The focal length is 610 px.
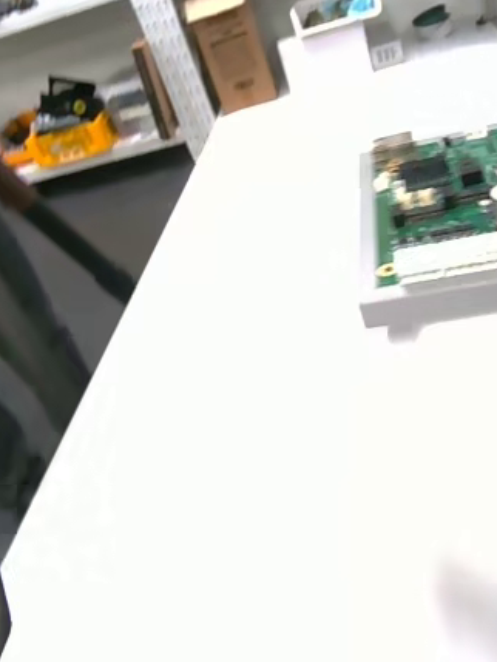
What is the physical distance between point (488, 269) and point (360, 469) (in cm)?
17.9

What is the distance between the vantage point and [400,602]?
0.319 metres

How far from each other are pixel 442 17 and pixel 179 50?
1086 mm

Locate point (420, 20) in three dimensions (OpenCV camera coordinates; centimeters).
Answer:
(71.7, -129.8, 239.2)

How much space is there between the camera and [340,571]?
0.342 meters

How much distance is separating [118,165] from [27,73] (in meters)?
0.588

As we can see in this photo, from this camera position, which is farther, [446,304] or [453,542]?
[453,542]

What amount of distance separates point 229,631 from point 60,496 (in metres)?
0.176

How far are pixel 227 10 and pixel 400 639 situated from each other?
242.6 centimetres

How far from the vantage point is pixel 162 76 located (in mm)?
2472

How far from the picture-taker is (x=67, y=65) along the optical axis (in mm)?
2743

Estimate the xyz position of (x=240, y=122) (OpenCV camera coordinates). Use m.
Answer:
(-0.014, -0.352, 1.001)

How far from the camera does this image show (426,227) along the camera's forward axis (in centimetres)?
30.4

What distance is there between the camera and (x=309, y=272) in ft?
1.889

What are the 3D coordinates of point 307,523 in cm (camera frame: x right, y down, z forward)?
(3.6, 11.5, 37.1)

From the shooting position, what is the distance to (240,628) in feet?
1.102

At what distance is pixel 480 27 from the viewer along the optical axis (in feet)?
7.632

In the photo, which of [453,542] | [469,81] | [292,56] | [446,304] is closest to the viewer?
[446,304]

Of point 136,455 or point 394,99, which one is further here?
point 394,99

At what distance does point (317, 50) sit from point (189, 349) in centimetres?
215.7

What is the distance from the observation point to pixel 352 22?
2242mm

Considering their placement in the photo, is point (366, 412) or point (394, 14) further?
point (394, 14)

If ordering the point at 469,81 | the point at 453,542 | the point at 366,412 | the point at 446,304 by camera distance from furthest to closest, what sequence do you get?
1. the point at 469,81
2. the point at 366,412
3. the point at 453,542
4. the point at 446,304
